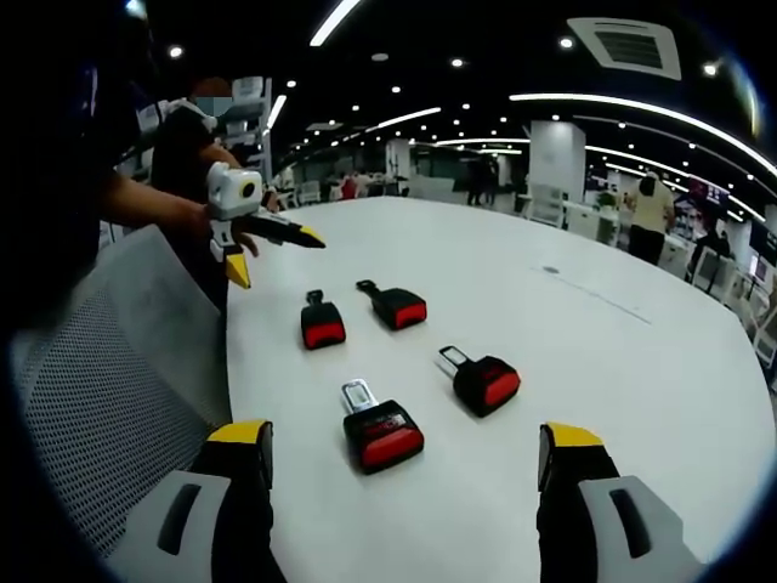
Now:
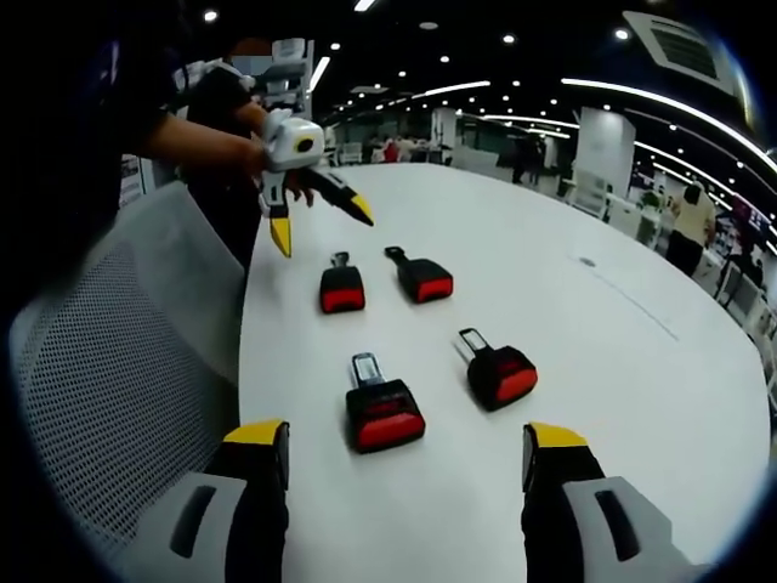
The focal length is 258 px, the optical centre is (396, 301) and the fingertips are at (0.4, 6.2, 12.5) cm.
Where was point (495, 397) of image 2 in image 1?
[484, 404]
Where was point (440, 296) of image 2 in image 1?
[415, 321]
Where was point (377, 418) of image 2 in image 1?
[378, 438]
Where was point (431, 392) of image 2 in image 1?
[423, 408]
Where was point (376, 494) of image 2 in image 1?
[386, 511]
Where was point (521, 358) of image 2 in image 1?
[502, 365]
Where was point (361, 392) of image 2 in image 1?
[357, 417]
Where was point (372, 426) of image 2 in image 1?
[373, 446]
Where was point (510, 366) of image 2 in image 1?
[493, 373]
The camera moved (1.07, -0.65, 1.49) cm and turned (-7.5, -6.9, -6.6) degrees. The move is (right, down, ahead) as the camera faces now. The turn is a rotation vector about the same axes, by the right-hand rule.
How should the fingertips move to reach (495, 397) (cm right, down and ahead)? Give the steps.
Same point in image 1: (484, 404)
Lens distortion: small
With the camera's turn undone = (484, 404) rotated by (7.5, 6.9, 6.6) degrees = (505, 381)
Shift in y = 381 - 397 = -16 px
Pixels from centre = 381 - 301 = 80 px
Depth = (focal length * move down - pixels from centre * move ahead) / shift = (258 * (-0.65) - 80 * 1.49) / (-16) = (-167.7 - 119.2) / (-16) = -286.9 / (-16) = 17.9 cm
Right of the camera ~ 7.7 cm
Down from the camera ~ 7.4 cm
From the fingertips = (right, down, depth) - fingertips = (7.7, 7.4, 17.9) - (0.4, 6.2, 12.5) = (7.3, 1.2, 5.4) cm
Between the fingers? no
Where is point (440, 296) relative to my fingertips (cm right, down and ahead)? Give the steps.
Same point in image 1: (415, 321)
Lens distortion: small
With the camera's turn undone = (415, 321) rotated by (7.5, 6.9, 6.6) degrees = (446, 291)
Shift in x = 446 - 440 = 6 px, too small to triangulate
Depth ~ 31.3 cm
Right of the camera = (x - centre x) * depth / focal length = (440 - 396) * 31.3 / 258 = 5.3 cm
Down from the camera = (y - centre y) * depth / focal length = (296 - 301) * 31.3 / 258 = -0.6 cm
From the fingertips = (right, down, depth) - fingertips = (5.3, -0.6, 31.3) - (0.4, 6.2, 12.5) = (4.9, -6.8, 18.8) cm
Between the fingers? no
